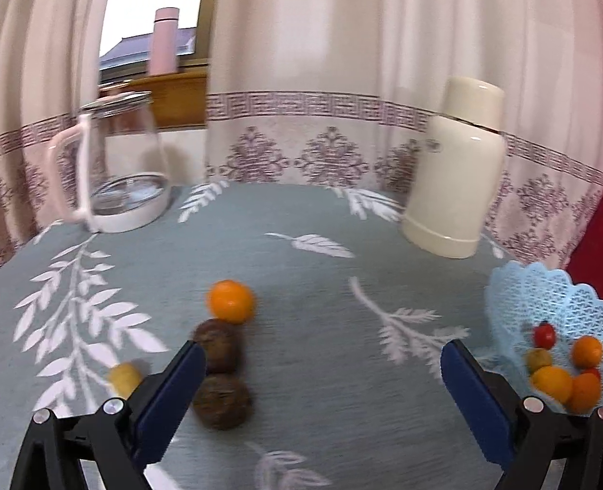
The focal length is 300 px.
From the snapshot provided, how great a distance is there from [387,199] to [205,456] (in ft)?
1.564

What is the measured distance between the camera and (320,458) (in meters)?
0.146

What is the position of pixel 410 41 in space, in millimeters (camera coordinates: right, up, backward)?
(209, 415, -465)

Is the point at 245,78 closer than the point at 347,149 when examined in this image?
Yes

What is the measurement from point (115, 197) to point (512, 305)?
0.527 meters

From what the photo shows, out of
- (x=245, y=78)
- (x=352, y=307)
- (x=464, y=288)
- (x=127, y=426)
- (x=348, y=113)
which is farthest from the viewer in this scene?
(x=348, y=113)

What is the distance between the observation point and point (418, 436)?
15.7 centimetres

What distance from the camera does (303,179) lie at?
59.1 cm

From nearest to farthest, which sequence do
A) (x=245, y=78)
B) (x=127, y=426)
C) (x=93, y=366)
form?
1. (x=127, y=426)
2. (x=93, y=366)
3. (x=245, y=78)

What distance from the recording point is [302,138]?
1.814ft

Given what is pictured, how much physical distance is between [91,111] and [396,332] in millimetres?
445

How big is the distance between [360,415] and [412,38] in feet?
2.074

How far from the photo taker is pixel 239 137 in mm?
521

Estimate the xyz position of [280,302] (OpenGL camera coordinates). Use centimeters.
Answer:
(-2.0, -5.3, -27.2)

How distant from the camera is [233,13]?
38.3 cm

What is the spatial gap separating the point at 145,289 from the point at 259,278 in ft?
0.395

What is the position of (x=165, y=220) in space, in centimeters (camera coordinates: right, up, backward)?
(-19.8, 3.6, -39.7)

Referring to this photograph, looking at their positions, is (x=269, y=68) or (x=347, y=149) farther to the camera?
(x=347, y=149)

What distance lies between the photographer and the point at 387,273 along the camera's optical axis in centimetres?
32.1

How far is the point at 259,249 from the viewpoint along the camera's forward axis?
0.344 m

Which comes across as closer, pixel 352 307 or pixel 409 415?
pixel 409 415

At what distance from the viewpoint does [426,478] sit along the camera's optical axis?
0.129 meters

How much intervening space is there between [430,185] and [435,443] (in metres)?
0.309
